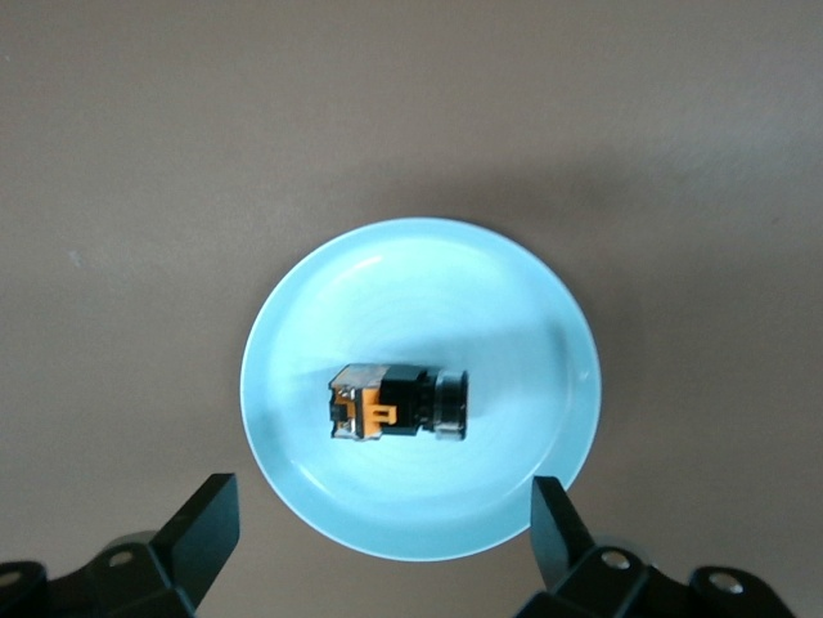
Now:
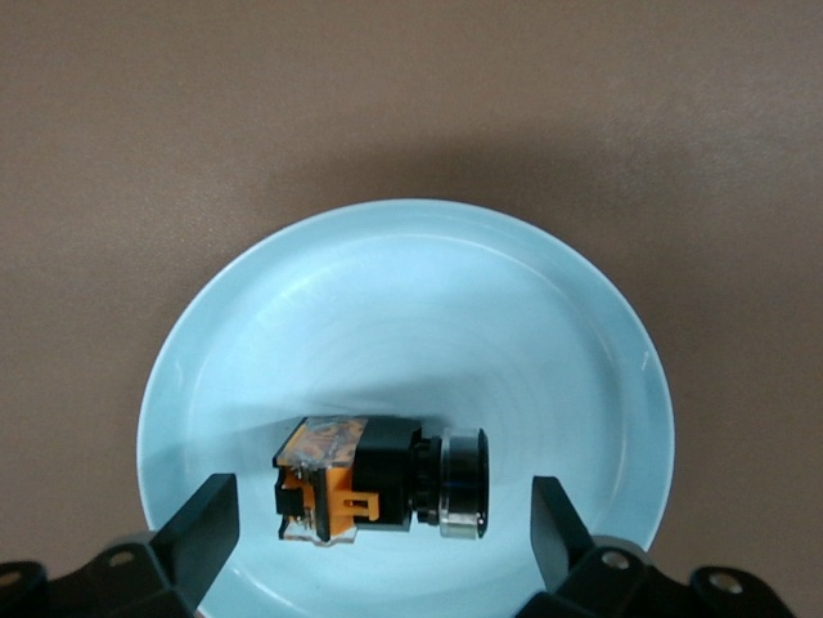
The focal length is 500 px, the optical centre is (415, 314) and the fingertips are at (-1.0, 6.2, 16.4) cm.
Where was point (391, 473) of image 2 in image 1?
[404, 395]
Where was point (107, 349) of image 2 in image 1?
[219, 317]
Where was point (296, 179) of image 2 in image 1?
[345, 204]
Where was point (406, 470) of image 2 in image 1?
[414, 393]
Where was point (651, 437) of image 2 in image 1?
[585, 384]
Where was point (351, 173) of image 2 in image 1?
[381, 199]
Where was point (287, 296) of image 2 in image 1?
[337, 282]
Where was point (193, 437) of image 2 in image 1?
[275, 377]
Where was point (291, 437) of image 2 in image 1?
[339, 373]
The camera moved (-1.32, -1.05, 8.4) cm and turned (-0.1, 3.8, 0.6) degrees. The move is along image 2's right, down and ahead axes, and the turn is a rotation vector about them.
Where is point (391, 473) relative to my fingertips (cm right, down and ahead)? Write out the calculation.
Same point in image 1: (404, 395)
Lens distortion: small
With the camera's turn undone = (404, 395) rotated by (0.1, -3.8, -0.6) degrees = (372, 395)
Shift in y = 395 − 473 = -78 px
Pixels from centre = 395 − 314 = 81 px
Depth = (focal length × move down − pixels from centre × move ahead) ÷ shift = (500 × (-1.05) − 81 × 8.4) ÷ (-78) = (-525 − 680.4) ÷ (-78) = -1205.4 ÷ (-78) = 15.5 cm
Right of the camera = (x − centre x) × depth ÷ focal length = (391 − 415) × 15.5 ÷ 500 = -0.7 cm
Down from the camera = (y − centre y) × depth ÷ focal length = (473 − 314) × 15.5 ÷ 500 = 4.9 cm
From the fingertips = (right, down, depth) − fingertips = (-0.7, 4.9, 15.5) − (-1.0, 6.2, 16.4) = (0.3, -1.3, -0.9) cm
Would closing now pinch that exact spot? maybe
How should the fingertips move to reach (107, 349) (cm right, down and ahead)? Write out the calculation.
Same point in image 1: (219, 317)
Lens distortion: small
With the camera's turn undone = (219, 317) rotated by (0.1, -3.8, -0.6) degrees = (180, 318)
Shift in x = 180 − 107 = 73 px
Pixels from centre = 180 − 415 = -235 px
Depth = (focal length × move right − pixels from centre × move ahead) ÷ shift = (500 × (-1.32) − (-235) × 8.4) ÷ 73 = (-660 − (-1974)) ÷ 73 = 1314 ÷ 73 = 18.0 cm
Right of the camera ≈ -11.3 cm
Down from the camera ≈ 1.3 cm
From the fingertips = (right, down, depth) − fingertips = (-11.3, 1.3, 18.0) − (-1.0, 6.2, 16.4) = (-10.3, -4.9, 1.6) cm
Would closing now pinch that exact spot? no
